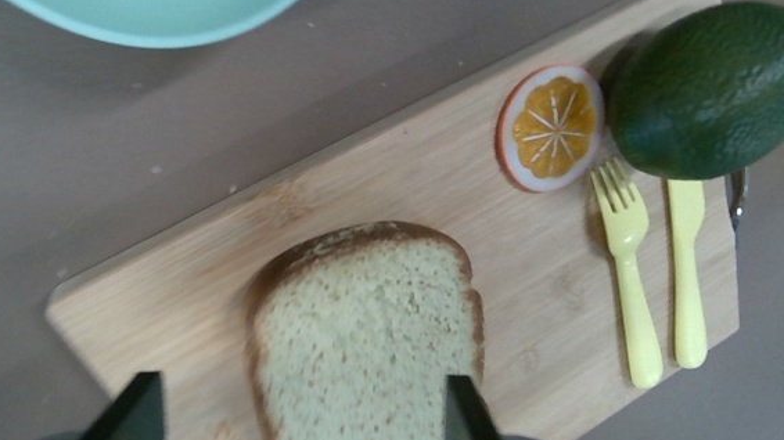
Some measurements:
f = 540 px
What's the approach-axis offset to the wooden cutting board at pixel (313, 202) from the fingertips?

approximately 2.5 inches

